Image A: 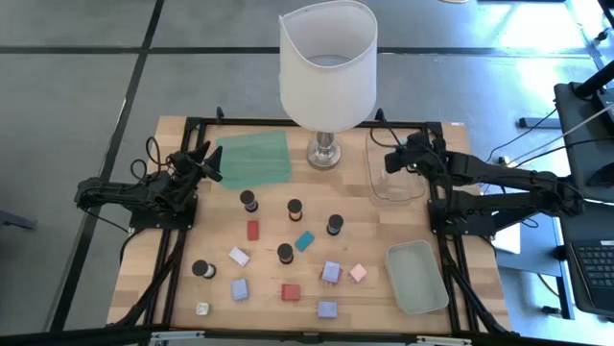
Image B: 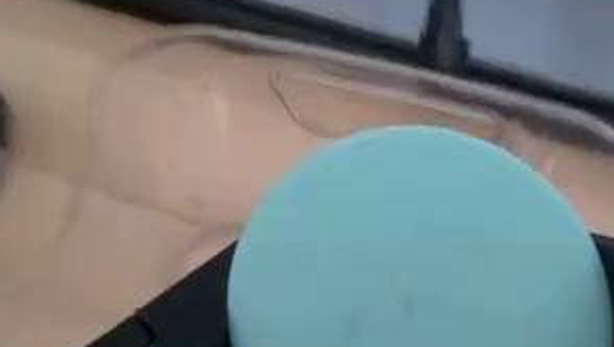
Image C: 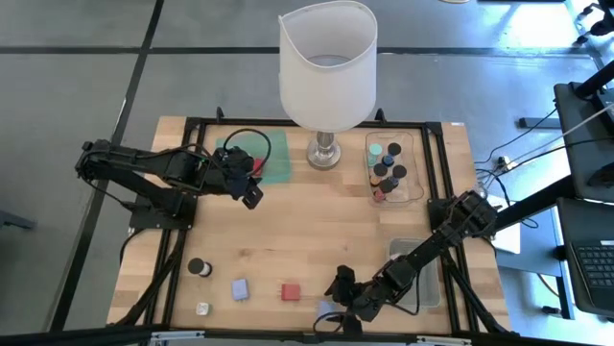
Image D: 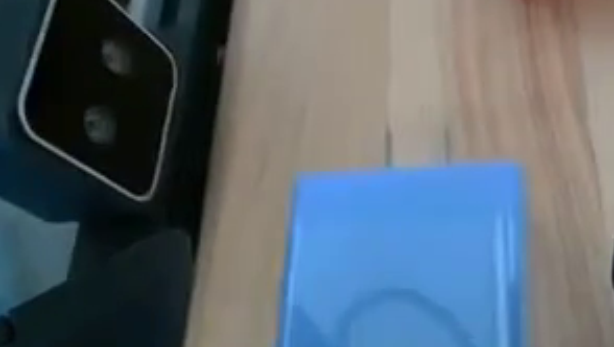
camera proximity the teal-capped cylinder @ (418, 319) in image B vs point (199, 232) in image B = teal-capped cylinder @ (418, 319) in image B
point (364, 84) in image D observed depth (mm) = 175
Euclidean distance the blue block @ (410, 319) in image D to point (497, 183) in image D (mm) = 29
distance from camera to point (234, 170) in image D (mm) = 180
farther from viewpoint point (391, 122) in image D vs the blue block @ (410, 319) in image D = point (391, 122) in image D
